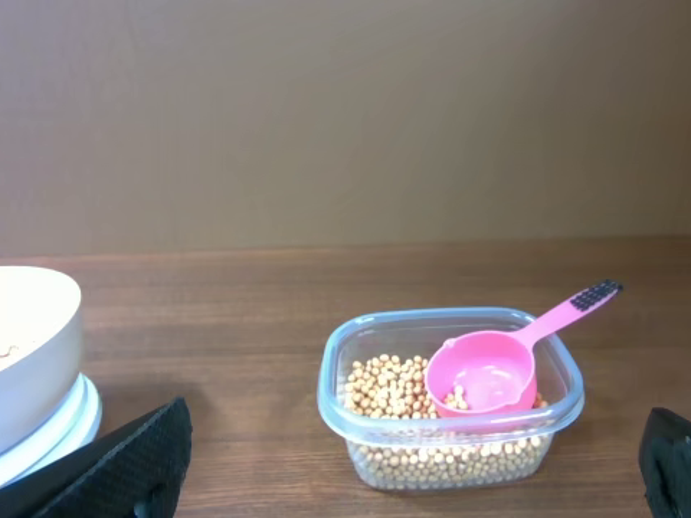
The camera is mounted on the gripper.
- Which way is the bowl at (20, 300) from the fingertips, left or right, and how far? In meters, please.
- 0.290 meters to the left
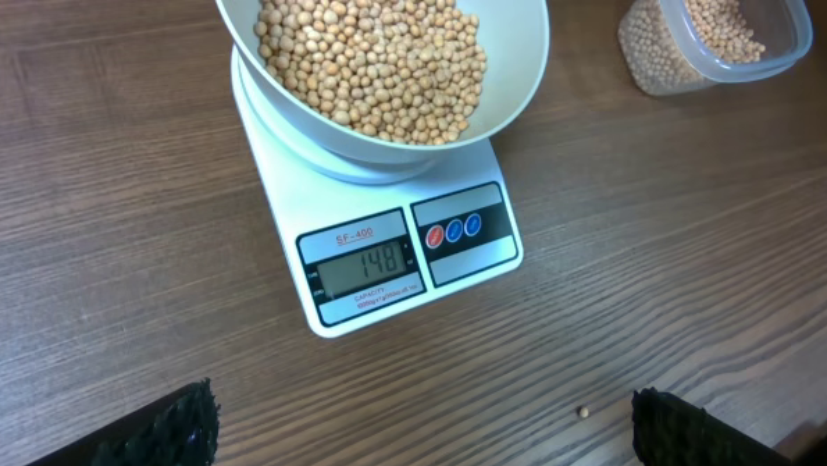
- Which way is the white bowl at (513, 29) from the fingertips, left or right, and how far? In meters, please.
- 0.045 meters to the right
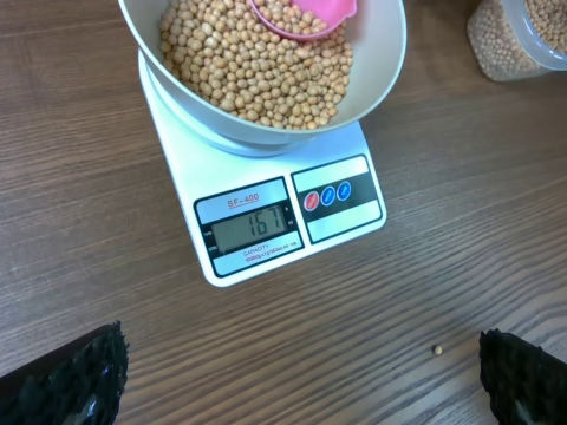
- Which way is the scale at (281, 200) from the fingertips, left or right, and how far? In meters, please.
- 0.023 meters to the left
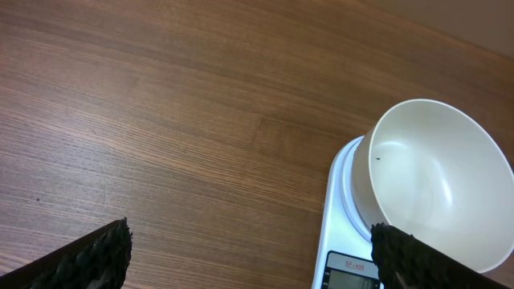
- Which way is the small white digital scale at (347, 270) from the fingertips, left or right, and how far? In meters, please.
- 0.097 meters to the right
